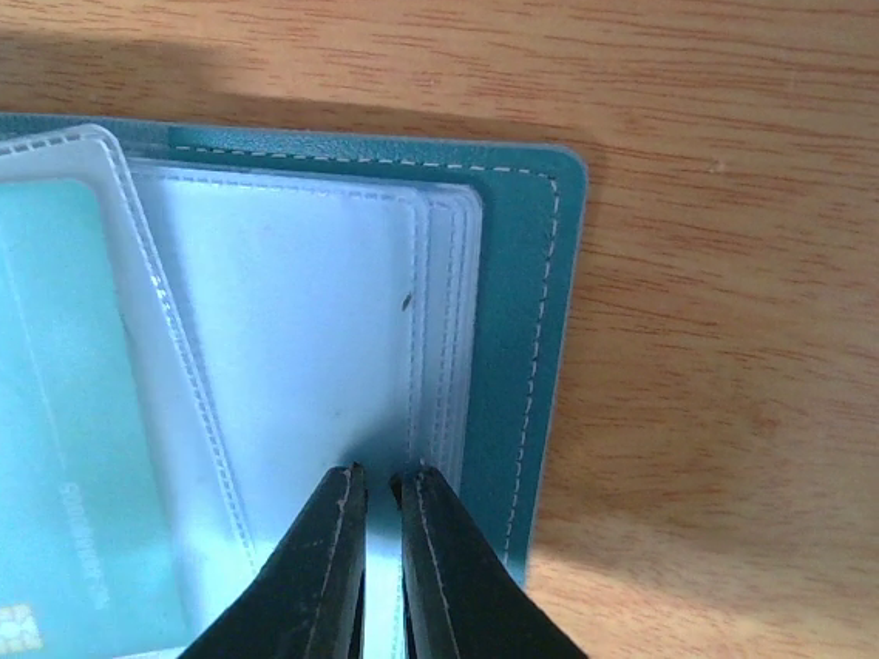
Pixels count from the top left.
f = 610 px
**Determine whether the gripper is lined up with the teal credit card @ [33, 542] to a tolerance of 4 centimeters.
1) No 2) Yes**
1)

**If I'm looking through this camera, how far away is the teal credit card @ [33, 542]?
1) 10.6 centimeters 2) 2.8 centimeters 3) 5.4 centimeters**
1)

